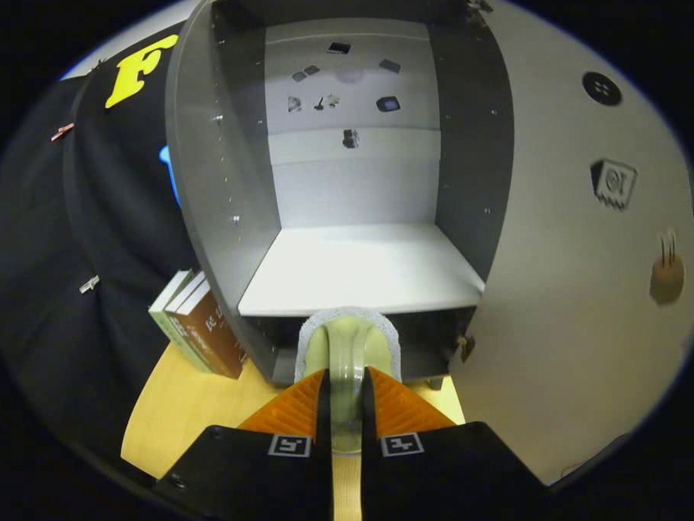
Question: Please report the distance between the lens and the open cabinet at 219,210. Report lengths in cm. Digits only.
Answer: 28

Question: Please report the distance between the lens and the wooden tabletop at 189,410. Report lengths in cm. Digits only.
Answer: 40

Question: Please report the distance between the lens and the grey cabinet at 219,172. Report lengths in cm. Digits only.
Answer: 27

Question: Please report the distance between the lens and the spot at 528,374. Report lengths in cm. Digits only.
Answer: 19

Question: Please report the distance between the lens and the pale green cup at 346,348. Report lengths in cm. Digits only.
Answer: 16

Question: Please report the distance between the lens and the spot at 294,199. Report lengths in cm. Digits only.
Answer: 51

